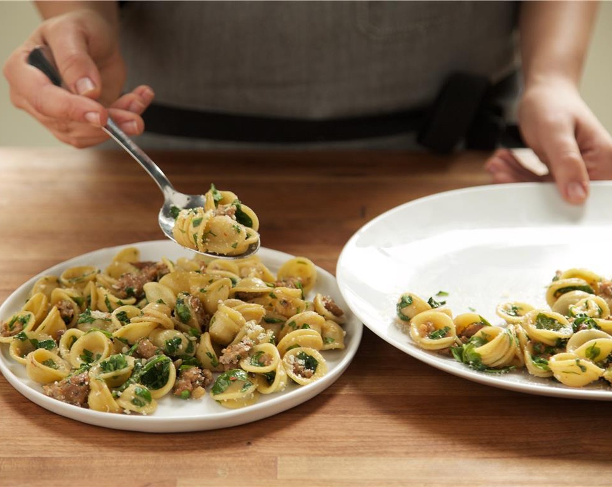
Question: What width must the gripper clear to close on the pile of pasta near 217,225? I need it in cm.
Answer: Around 5.1 cm.

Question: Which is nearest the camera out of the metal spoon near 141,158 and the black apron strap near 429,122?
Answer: The metal spoon.

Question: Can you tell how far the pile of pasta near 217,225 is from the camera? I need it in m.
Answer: Around 0.668 m.

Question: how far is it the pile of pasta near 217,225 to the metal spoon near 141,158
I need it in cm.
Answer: Around 9.7 cm.

